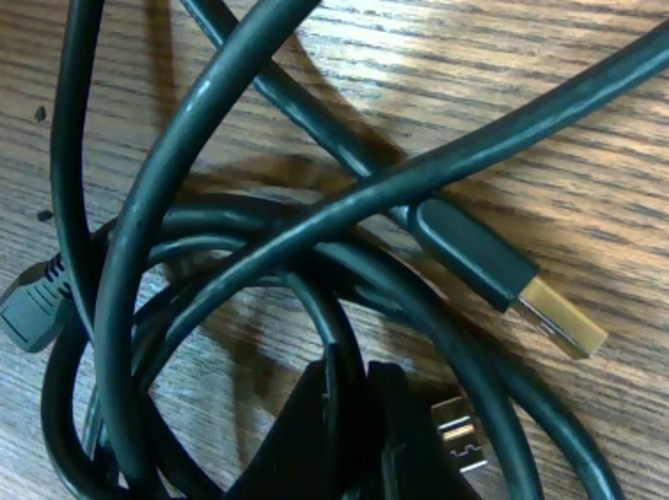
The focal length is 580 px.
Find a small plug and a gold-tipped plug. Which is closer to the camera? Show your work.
Small plug: pixel (34, 307), depth: about 12.2 cm
Gold-tipped plug: pixel (543, 305), depth: about 8.7 cm
Comparison: 8.7 < 12.2
Answer: gold-tipped plug
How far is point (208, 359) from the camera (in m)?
0.123
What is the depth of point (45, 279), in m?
0.120
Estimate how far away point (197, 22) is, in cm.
10.4
